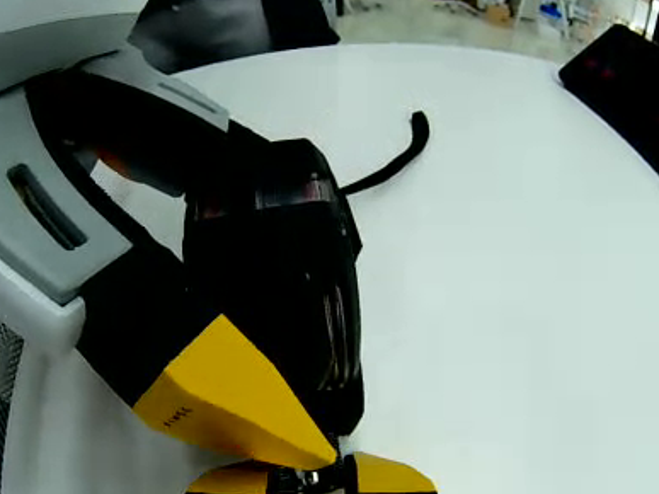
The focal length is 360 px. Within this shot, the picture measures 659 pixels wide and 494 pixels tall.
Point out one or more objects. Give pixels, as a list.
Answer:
- case [275,280]

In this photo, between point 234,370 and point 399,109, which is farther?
point 399,109

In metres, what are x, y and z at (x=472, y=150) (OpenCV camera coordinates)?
(0.108, -0.074, 0.252)

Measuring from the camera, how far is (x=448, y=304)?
170 mm

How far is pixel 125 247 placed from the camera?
0.240 feet

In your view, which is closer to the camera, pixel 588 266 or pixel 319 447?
pixel 319 447

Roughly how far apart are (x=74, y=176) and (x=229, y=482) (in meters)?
0.091

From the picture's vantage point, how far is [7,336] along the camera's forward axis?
0.166 m

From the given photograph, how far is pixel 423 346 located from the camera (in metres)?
0.156

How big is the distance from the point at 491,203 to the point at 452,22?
338.3 centimetres

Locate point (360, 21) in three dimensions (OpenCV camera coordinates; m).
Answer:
(0.284, -1.966, 2.691)

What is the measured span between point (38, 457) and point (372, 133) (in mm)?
310

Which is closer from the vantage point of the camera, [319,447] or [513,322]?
[319,447]

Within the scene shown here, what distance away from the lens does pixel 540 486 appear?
0.107 metres

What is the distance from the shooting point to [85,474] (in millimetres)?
114

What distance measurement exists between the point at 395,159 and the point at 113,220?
0.645 ft

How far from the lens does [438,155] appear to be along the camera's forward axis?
24.9 centimetres

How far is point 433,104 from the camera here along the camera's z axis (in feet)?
1.000
